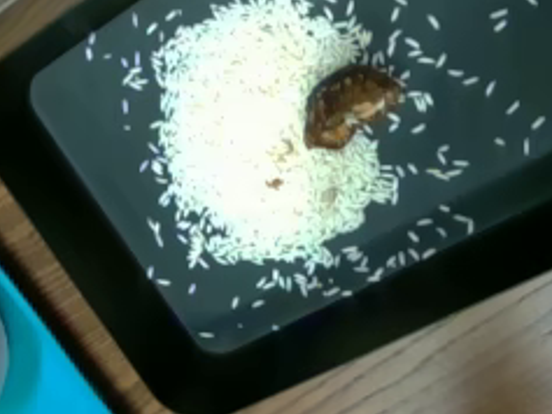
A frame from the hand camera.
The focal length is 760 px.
distance from camera to the brown scrap at (352, 105):
12.0 in.
the spot at (310, 77) z distance from camera:
12.6 in.
the spot at (450, 12) range from camera:
12.1 in.
viewer distance to the spot at (248, 203):
13.7 in.
camera depth of the spot at (89, 98):
13.5 in.
the spot at (546, 210) z distance from camera:
13.0 in.
the spot at (504, 396) depth value:
14.6 in.
line length the spot at (199, 191) to the brown scrap at (352, 105):
3.5 in.
